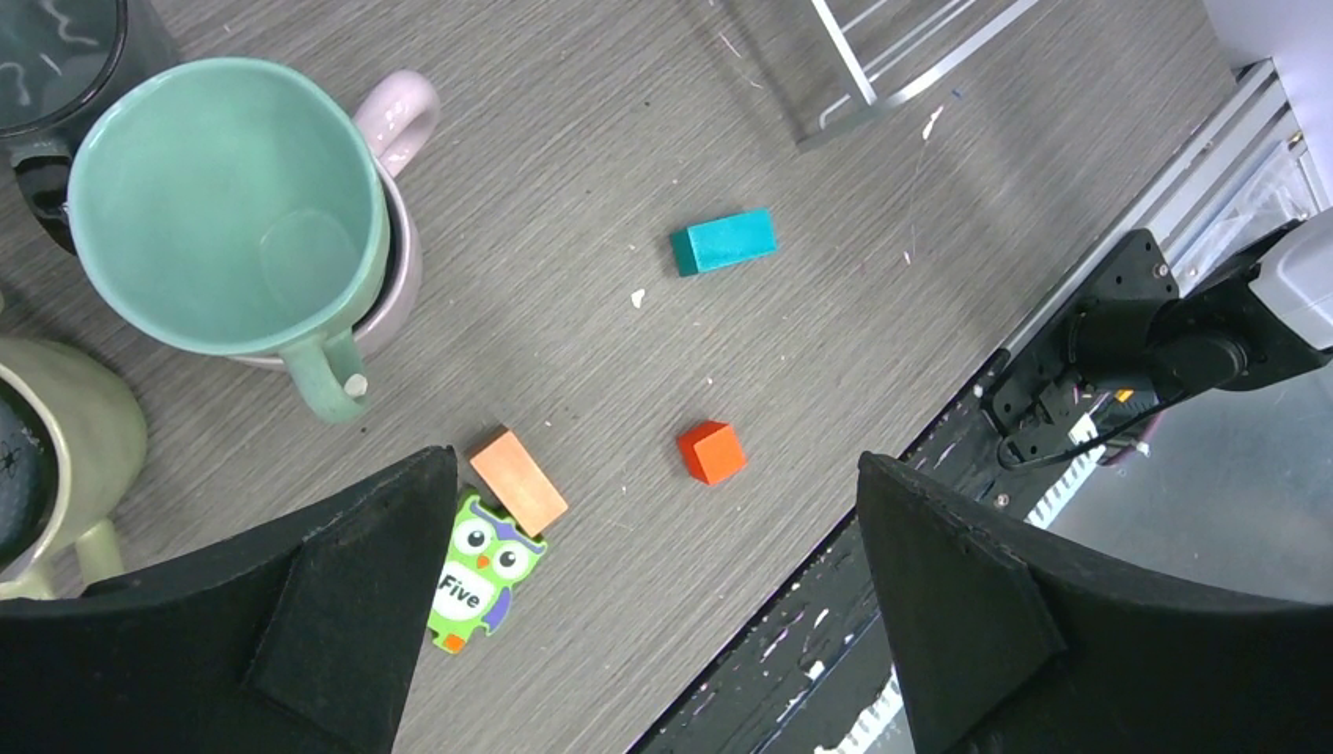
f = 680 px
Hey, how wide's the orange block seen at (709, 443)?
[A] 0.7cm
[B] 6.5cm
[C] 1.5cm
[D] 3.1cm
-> [D]
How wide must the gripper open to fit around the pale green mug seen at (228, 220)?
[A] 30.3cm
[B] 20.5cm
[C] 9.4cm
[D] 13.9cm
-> [C]
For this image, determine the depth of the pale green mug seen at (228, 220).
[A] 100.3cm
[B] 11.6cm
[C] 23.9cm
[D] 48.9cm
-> [C]
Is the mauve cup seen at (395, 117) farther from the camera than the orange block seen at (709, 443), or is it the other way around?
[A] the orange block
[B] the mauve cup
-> [A]
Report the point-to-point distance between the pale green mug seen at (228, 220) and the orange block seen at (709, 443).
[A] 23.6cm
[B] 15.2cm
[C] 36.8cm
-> [A]
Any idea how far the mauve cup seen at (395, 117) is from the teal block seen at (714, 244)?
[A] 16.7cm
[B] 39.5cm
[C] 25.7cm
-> [A]
